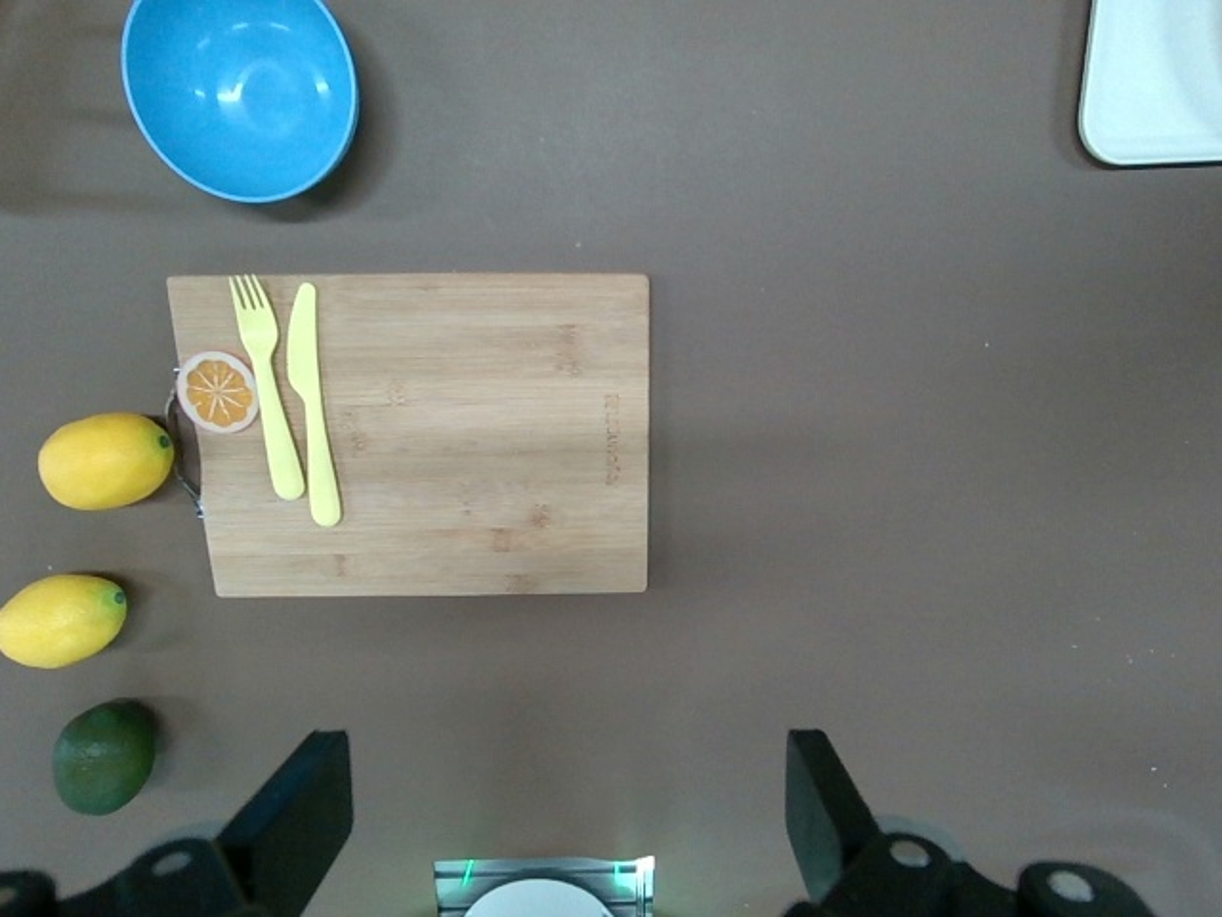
Input: A vertical line starts at the photo's centre and slides sideways. To reach a side edge without ever crossing the pale yellow fork at [256, 316], which way should it slide, left or right?
[A] left
[B] right
Output: B
Input: Drag the knife at [302, 323] horizontally toward the nearest side edge of the frame. Which of its sides is at the front, left or right?
[A] left
[B] right
Output: A
